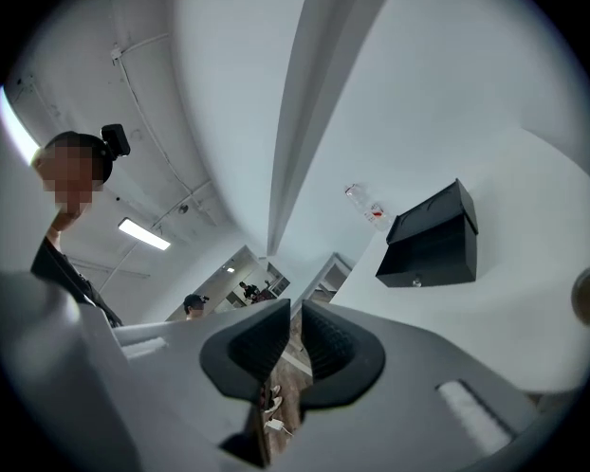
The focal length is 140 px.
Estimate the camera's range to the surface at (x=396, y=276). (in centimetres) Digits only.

29.8

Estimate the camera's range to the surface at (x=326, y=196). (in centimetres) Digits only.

91.9

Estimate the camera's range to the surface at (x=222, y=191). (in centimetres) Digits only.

233.2

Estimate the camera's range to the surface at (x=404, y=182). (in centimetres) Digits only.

50.6

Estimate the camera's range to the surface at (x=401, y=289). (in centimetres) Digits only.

30.7

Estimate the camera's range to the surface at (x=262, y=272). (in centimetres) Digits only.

493.0

